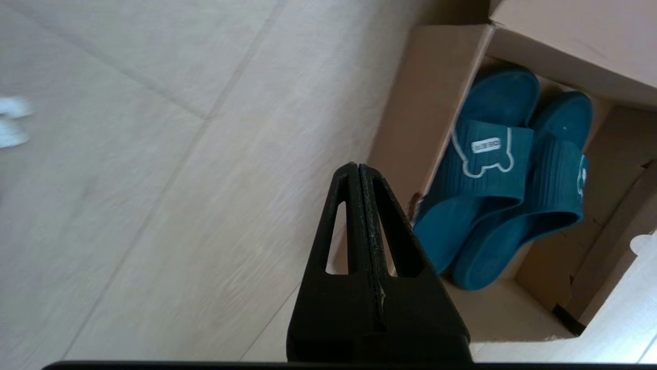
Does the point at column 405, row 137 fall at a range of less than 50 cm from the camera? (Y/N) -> Y
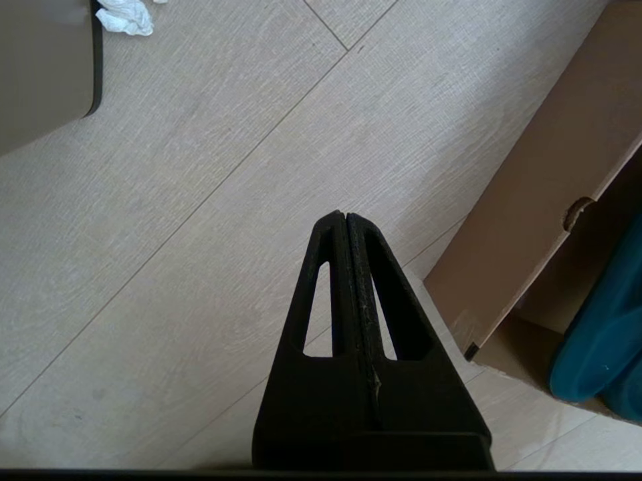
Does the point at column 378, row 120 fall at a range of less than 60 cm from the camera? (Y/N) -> Y
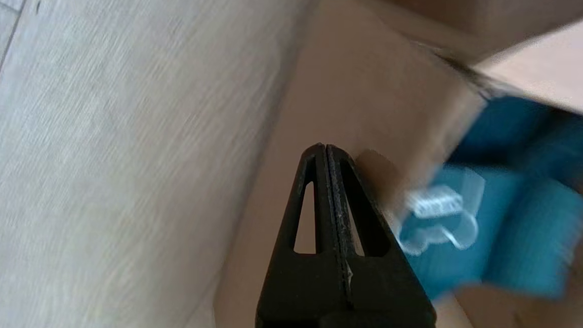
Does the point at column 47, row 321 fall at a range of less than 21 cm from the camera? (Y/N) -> N
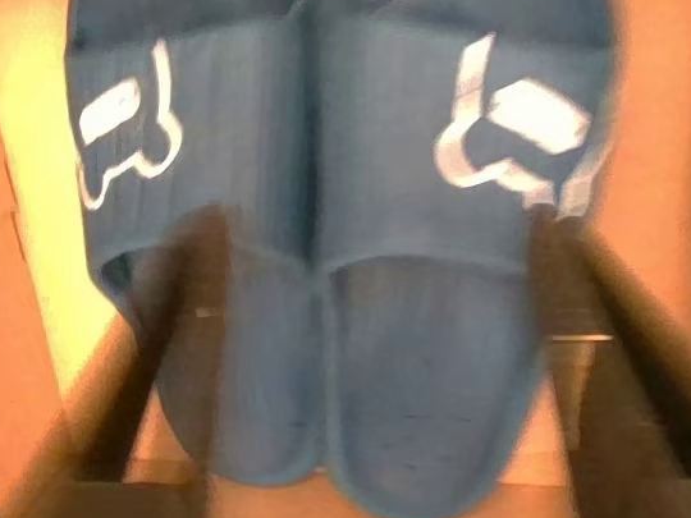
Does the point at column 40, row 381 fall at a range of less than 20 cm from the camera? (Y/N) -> N
